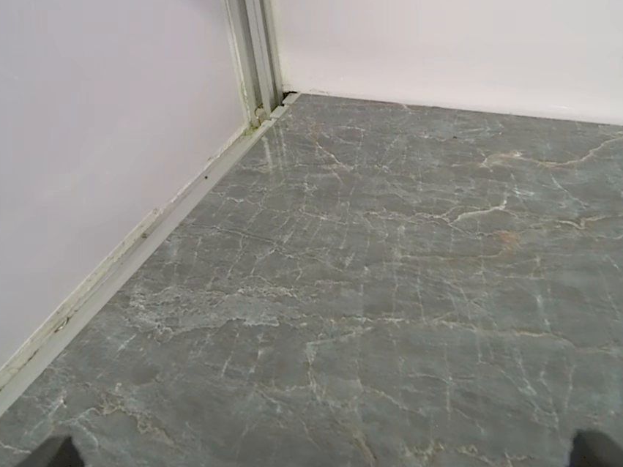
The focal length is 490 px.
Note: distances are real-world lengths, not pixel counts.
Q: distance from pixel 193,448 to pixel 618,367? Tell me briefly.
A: Close to 20.2 cm.
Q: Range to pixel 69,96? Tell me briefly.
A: The camera is 33.9 cm from pixel 69,96.
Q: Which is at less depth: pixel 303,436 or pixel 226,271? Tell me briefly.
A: Pixel 303,436, I think.
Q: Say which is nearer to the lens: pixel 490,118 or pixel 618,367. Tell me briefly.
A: It's pixel 618,367.
